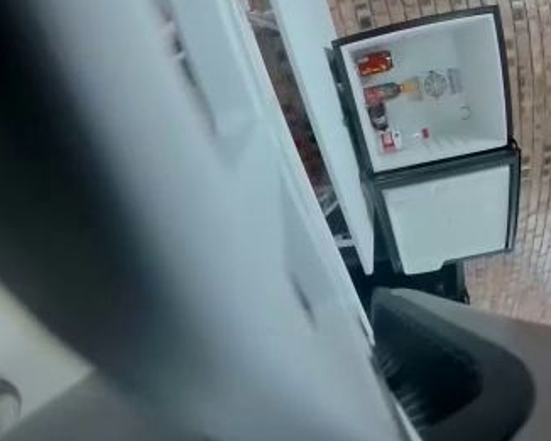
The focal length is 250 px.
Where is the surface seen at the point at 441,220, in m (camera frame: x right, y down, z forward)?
(0.479, 0.015, 0.646)

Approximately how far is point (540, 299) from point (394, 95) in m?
1.841

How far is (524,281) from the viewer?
1126 mm

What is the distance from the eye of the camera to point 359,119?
606mm

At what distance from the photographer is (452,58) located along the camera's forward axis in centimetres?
55.1

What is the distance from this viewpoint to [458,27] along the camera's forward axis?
0.437 meters

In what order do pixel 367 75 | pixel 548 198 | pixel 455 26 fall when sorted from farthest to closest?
1. pixel 548 198
2. pixel 367 75
3. pixel 455 26

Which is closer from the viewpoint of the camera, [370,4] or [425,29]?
[425,29]

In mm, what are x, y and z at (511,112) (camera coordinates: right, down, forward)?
(596, -265, 433)

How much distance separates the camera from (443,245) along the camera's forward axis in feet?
2.290

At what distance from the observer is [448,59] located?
558mm

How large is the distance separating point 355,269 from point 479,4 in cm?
110.9

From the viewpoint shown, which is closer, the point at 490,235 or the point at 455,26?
the point at 455,26

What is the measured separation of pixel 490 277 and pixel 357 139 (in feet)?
4.332

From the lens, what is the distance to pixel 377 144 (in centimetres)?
69.3

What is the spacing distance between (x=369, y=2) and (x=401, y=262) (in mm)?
919

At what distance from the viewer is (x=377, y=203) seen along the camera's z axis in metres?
0.678

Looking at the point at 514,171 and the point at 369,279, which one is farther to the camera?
the point at 369,279

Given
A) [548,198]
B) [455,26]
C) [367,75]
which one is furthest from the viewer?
[548,198]

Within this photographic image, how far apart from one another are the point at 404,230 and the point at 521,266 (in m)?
1.114

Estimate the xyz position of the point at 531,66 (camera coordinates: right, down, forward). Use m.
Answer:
(0.917, -0.550, 0.518)

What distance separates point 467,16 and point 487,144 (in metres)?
0.353

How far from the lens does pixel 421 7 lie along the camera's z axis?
1.900 ft
